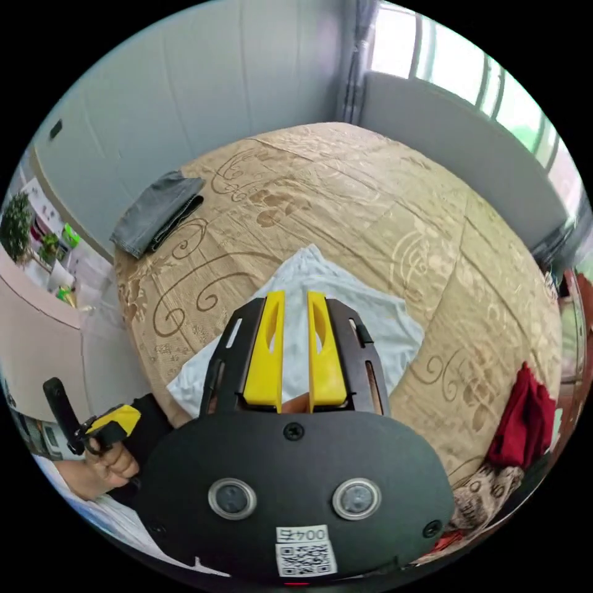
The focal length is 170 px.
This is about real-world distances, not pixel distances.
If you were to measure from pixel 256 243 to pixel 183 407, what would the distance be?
44.6 centimetres

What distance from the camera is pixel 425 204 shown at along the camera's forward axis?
56.5 cm

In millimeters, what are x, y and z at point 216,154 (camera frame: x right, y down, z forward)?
(-498, -907, 767)

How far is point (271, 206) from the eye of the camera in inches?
20.82

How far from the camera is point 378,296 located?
1.202 feet

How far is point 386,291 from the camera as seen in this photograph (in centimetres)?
40.3

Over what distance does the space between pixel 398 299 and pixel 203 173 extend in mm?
1018

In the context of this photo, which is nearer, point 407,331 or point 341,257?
point 407,331

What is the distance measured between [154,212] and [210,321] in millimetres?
542

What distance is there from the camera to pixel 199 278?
1.392ft

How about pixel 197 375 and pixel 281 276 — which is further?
pixel 281 276

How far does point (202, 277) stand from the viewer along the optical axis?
1.397ft

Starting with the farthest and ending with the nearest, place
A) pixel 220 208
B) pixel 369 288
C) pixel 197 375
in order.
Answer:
pixel 220 208, pixel 369 288, pixel 197 375

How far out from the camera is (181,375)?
0.293 meters

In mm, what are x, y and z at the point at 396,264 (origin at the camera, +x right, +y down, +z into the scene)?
(280, -103, 435)

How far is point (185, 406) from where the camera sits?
0.273m

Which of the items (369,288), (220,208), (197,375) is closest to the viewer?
(197,375)

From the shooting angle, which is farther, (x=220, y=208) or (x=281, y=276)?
(x=220, y=208)

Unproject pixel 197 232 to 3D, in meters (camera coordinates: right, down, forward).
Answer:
(-0.329, -0.227, 0.493)

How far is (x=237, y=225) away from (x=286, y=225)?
157 mm

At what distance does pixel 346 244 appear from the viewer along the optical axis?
1.505 feet

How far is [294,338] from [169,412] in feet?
1.157

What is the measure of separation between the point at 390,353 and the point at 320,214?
443 mm
